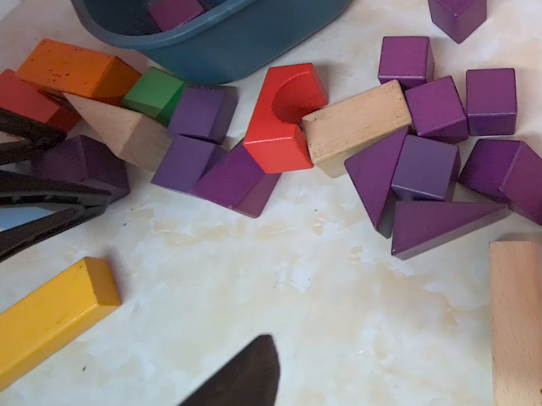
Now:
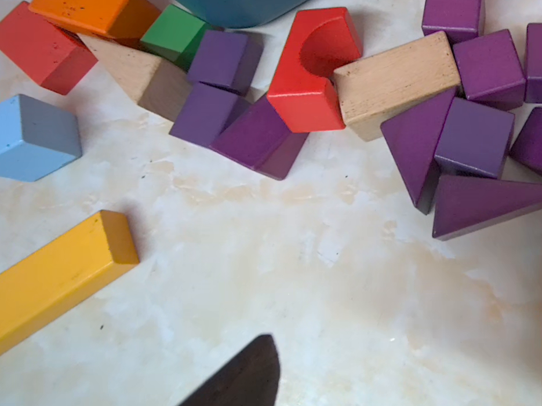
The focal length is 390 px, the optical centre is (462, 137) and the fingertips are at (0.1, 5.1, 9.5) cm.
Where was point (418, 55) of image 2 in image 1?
[376, 100]
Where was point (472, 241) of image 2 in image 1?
[428, 258]
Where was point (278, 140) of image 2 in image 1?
[253, 181]
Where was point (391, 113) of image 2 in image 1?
[353, 152]
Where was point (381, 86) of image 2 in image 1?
[344, 128]
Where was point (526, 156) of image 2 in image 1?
[470, 181]
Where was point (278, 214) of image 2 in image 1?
[254, 248]
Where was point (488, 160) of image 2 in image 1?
[437, 186]
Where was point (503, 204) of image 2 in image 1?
[451, 222]
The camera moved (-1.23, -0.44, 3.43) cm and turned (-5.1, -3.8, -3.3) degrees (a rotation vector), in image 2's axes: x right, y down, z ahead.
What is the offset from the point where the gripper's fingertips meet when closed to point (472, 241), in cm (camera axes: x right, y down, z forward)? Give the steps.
Same point in image 1: (428, 258)
Lens distortion: small
With the camera's turn undone = (428, 258) rotated by (5.1, 3.8, 3.3) degrees = (449, 219)
Shift in x = 449 − 472 = -23 px
Pixels from centre = 449 − 462 = -13 px
Depth = (focal length × move right − pixels from centre × move ahead) ÷ shift = (390 × (-1.23) − (-13) × 3.43) ÷ (-23) = (-479.7 − (-44.59)) ÷ (-23) = -435.11 ÷ (-23) = 18.9 cm
Right of the camera ≈ 0.5 cm
Down from the camera ≈ 4.7 cm
From the fingertips = (right, down, depth) − fingertips = (0.5, 4.7, 18.9) − (0.1, 5.1, 9.5) = (0.4, -0.4, 9.4) cm
Between the fingers? no
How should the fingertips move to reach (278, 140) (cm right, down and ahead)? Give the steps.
Same point in image 1: (253, 181)
Lens distortion: small
With the camera's turn undone = (253, 181) rotated by (5.1, 3.8, 3.3) degrees = (285, 134)
Shift in x = 285 − 278 = 7 px, too small to triangulate
Depth by eye ≈ 19.8 cm
Right of the camera = (x − centre x) × depth ÷ focal length = (278 − 462) × 19.8 ÷ 390 = -9.3 cm
Down from the camera = (y − centre y) × depth ÷ focal length = (140 − 137) × 19.8 ÷ 390 = 0.2 cm
From the fingertips = (right, down, depth) − fingertips = (-9.3, 0.2, 19.8) − (0.1, 5.1, 9.5) = (-9.4, -4.9, 10.3) cm
Between the fingers? no
